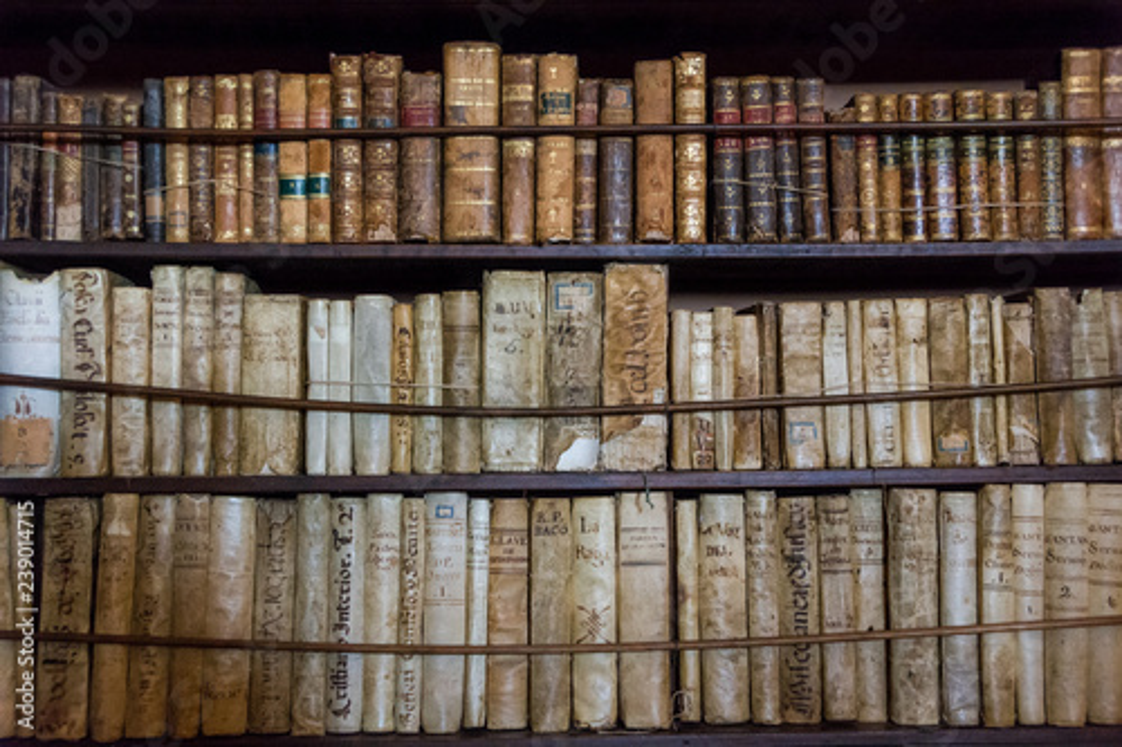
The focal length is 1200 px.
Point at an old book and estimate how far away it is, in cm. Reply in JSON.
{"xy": [66, 618], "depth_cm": 118.1}
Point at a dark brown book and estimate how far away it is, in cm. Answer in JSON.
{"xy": [1082, 144], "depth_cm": 121.7}
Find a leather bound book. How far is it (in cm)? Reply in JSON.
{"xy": [474, 149], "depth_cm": 120.9}
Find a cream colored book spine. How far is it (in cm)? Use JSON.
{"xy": [111, 615], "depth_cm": 118.0}
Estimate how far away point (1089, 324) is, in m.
1.217
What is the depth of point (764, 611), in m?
1.214
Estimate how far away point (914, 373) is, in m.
1.223
